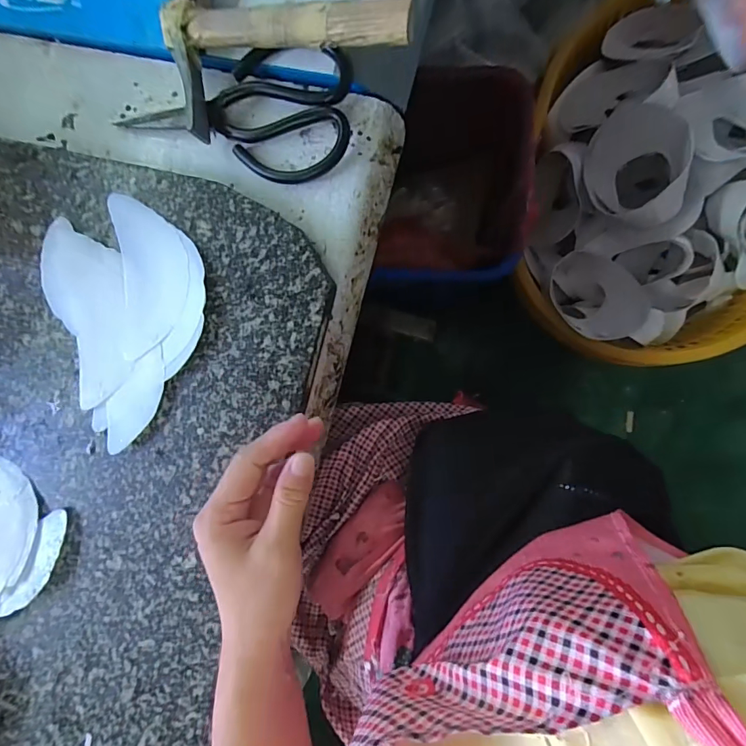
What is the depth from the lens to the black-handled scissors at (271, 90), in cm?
32.1
